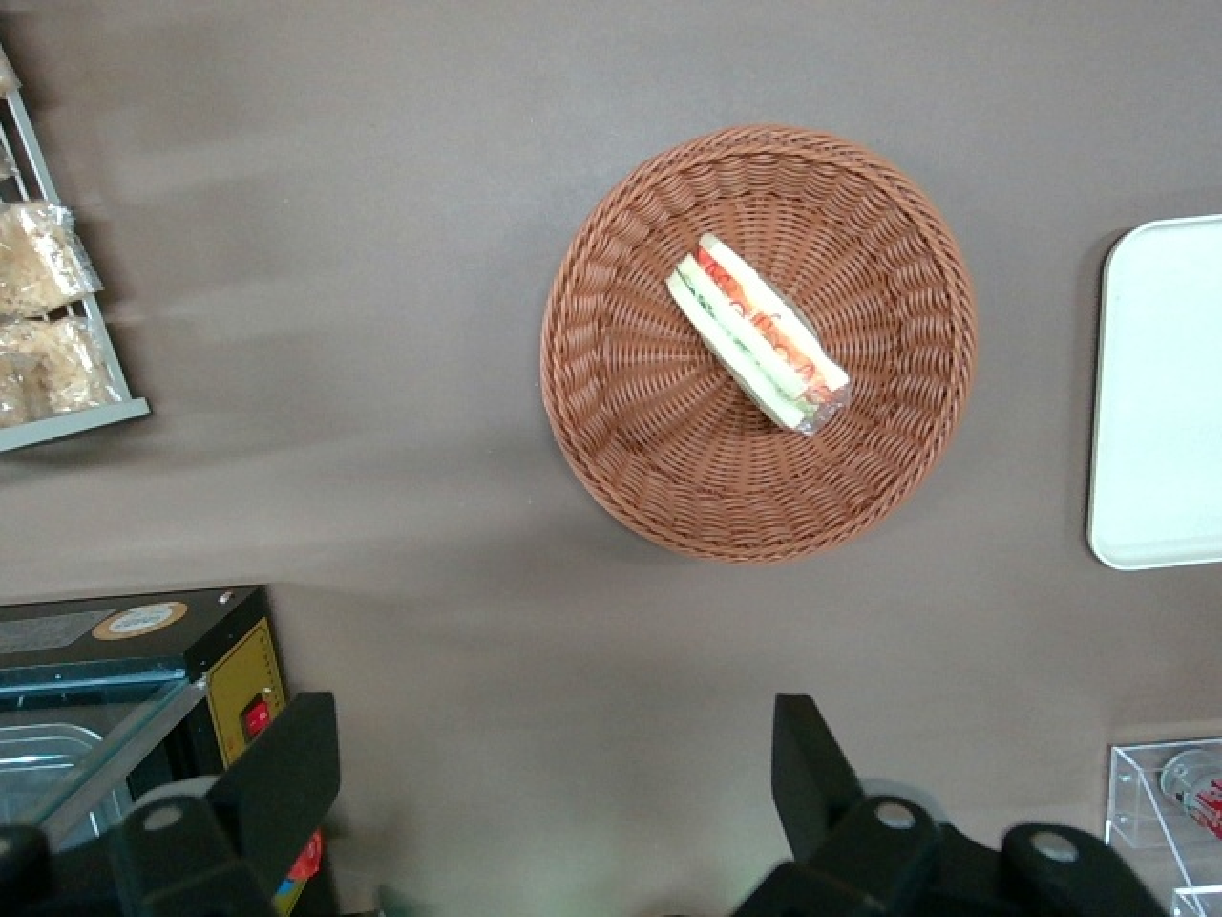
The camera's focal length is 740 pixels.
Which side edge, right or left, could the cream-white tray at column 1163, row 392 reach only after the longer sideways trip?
left
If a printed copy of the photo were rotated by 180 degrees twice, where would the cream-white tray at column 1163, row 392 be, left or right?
right
